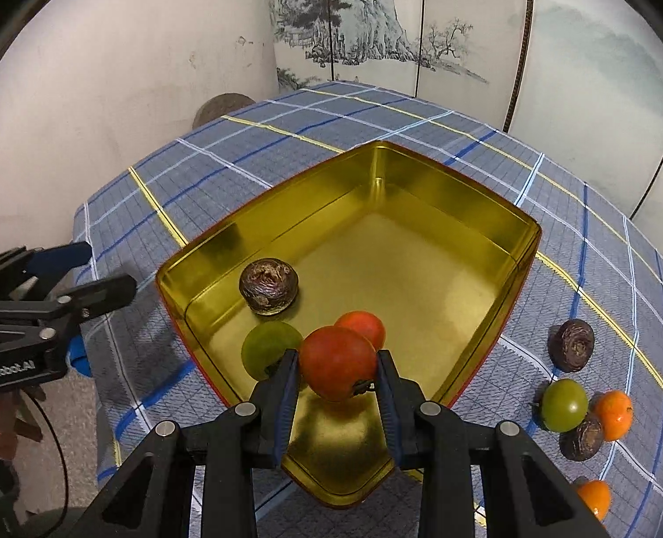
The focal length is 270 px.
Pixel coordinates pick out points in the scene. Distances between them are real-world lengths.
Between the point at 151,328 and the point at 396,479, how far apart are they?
20.5 cm

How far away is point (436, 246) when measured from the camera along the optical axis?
21.7cm

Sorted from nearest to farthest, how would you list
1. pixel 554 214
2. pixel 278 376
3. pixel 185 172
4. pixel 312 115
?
pixel 278 376, pixel 554 214, pixel 185 172, pixel 312 115

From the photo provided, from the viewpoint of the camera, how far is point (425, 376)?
151 millimetres

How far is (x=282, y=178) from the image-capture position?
293 millimetres

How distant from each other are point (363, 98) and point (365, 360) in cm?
56.5

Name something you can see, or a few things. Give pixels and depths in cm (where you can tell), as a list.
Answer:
- green tomato (267, 346): 13.7 cm
- dark brown fruit (268, 285): 17.1 cm
- red tomato (364, 326)
- gold tin (478, 218): 21.5 cm

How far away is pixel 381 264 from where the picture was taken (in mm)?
208

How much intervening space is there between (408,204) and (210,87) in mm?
1651

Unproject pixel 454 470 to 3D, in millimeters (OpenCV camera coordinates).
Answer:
(29, 47, 46)

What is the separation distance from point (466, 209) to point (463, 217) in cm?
1.0

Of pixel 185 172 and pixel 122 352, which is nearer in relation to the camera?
pixel 122 352

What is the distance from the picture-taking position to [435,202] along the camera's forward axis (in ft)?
0.795

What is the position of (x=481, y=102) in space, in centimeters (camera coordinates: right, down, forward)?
(49.0, -56.5, 67.7)

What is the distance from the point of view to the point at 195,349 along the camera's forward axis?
0.447 feet

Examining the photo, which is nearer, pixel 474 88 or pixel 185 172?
pixel 185 172

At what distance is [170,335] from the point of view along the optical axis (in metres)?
0.175

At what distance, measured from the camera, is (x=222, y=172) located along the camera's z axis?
317mm
